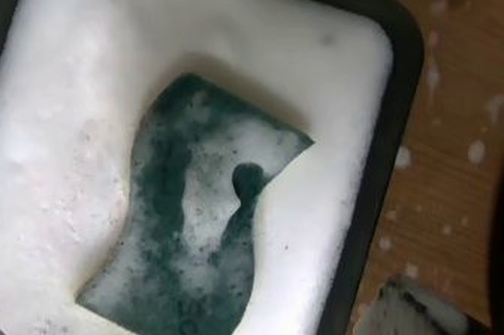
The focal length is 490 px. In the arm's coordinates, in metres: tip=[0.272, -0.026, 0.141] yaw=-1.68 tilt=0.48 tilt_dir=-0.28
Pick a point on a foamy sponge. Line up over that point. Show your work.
Foamy sponge: pixel (189, 217)
Spot straight below the gripper: (160, 210)
Error right in the picture ~ 0.012 m
Error up in the picture ~ -0.004 m
Picture right, in the arm's axes = (cos(yaw), sin(yaw)) = (cos(-1.68), sin(-1.68)) = (-0.109, -0.994)
Picture up, in the arm's axes = (-sin(yaw), cos(yaw)) = (0.994, -0.109)
Move = error right * picture right + error up * picture up = 0.012 * (-0.109, -0.994) + (-0.004) * (0.994, -0.109) = (-0.005, -0.011) m
New position = tip + move = (0.272, -0.026) + (-0.005, -0.011) = (0.267, -0.037) m
Length of the move = sqrt((-0.005)**2 + (-0.011)**2) = 0.012 m
Lined up before the move (within 0.02 m)? 0.012 < 0.02, so yes
